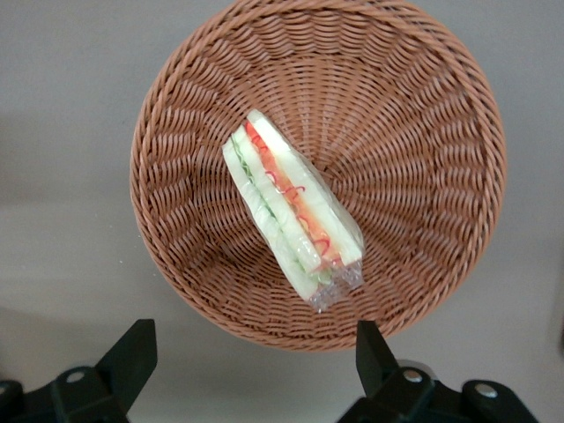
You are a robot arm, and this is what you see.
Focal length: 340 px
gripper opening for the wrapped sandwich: 5.6 centimeters.
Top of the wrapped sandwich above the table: 13.3 centimeters.
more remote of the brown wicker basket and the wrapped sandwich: The brown wicker basket.
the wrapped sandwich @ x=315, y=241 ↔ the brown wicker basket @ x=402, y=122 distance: 14.7 centimeters.
